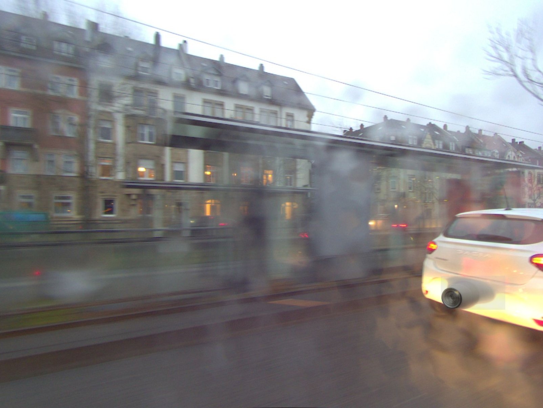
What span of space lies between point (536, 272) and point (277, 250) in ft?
11.0

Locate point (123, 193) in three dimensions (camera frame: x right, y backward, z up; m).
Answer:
(-14.66, -34.04, 0.99)

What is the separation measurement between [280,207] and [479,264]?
2.96 m

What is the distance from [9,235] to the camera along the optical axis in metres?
13.9

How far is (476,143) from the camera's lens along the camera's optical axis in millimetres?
24972

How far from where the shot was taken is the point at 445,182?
7.93 m

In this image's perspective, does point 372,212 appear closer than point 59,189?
Yes

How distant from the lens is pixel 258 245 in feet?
18.7

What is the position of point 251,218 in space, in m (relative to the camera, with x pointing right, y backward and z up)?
(-0.32, -5.57, -0.23)

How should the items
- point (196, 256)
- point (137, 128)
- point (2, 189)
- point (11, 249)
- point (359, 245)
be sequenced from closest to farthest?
1. point (196, 256)
2. point (359, 245)
3. point (11, 249)
4. point (2, 189)
5. point (137, 128)

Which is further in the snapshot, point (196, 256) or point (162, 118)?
point (162, 118)

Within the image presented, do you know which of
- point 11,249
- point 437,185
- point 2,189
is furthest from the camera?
point 2,189

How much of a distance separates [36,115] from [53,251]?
25274 millimetres

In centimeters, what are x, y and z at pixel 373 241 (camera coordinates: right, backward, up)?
(187, -603, -66)

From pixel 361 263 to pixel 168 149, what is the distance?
33.4 metres

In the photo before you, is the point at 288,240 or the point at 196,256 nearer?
the point at 196,256

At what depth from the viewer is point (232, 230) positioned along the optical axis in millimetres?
4964

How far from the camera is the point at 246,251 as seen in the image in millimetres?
5655

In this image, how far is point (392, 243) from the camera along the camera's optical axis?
6.49 metres

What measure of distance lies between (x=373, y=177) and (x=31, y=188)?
3382 centimetres

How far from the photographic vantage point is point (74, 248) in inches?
479

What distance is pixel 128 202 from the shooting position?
3420 centimetres

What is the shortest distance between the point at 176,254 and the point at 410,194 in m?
4.89
